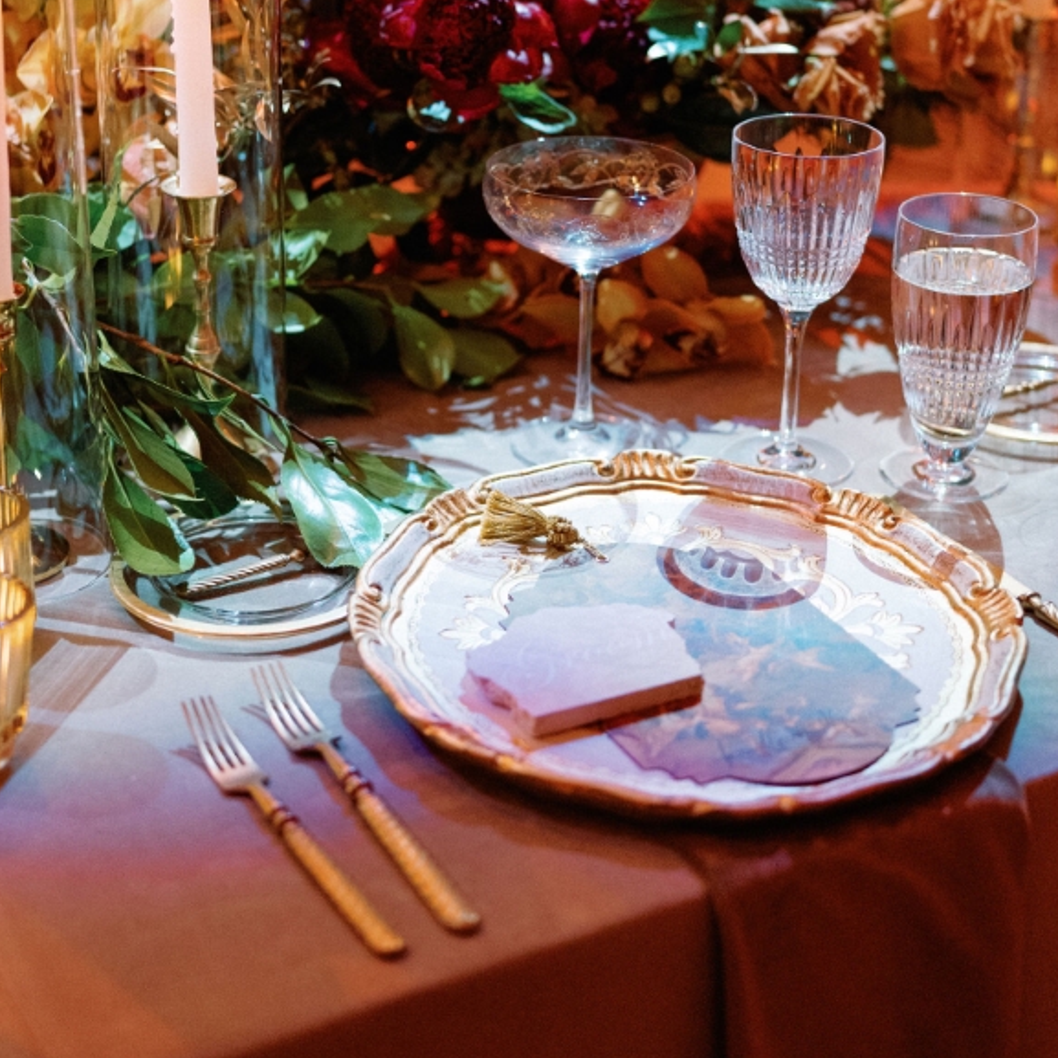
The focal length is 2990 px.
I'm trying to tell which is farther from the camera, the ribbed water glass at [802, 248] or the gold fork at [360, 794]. The ribbed water glass
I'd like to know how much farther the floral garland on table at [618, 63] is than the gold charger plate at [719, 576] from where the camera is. Approx. 1.2 feet
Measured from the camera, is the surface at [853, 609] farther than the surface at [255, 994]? Yes
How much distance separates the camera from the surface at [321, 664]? Approx. 4.8 feet
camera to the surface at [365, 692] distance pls Approx. 4.7 feet
